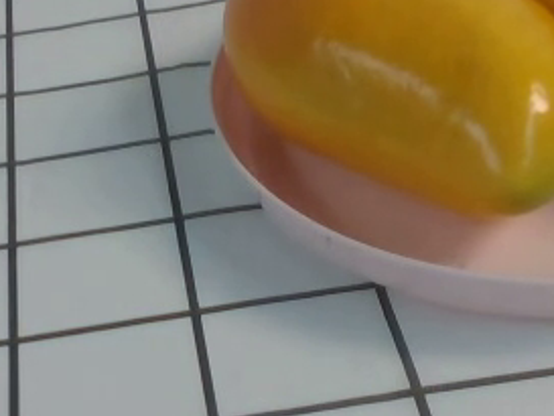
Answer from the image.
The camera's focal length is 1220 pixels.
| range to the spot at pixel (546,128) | 29 centimetres |
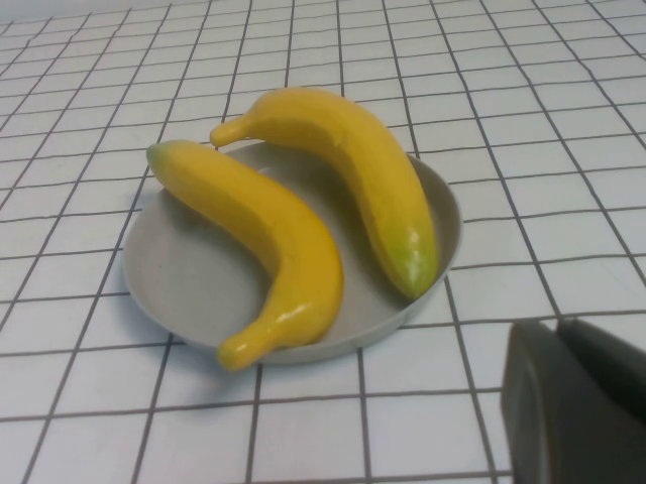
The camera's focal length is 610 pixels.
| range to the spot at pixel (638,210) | 35 centimetres |
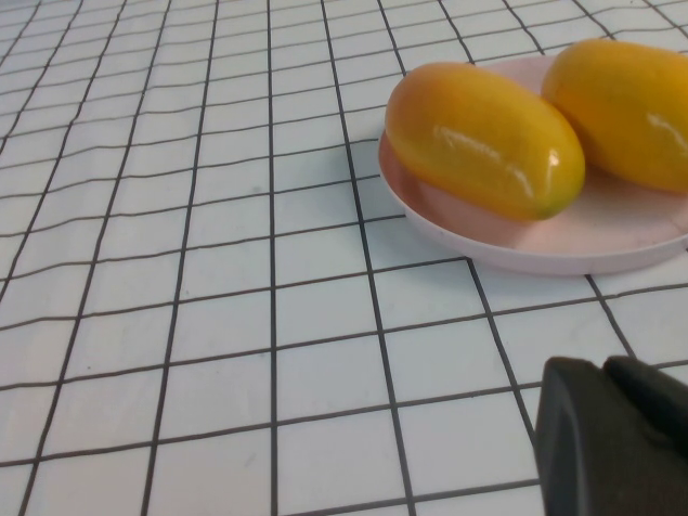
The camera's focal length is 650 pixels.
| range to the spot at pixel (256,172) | 39 centimetres |
